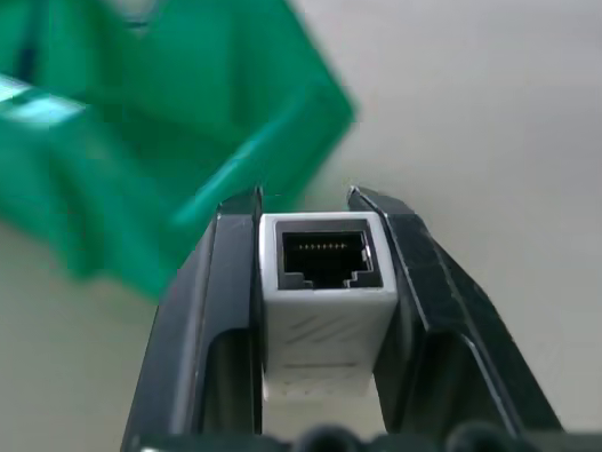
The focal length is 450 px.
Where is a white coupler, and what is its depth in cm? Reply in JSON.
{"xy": [324, 292], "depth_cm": 6.4}
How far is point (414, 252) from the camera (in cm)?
6.7
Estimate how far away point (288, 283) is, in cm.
6.6
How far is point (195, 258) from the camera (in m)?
0.068
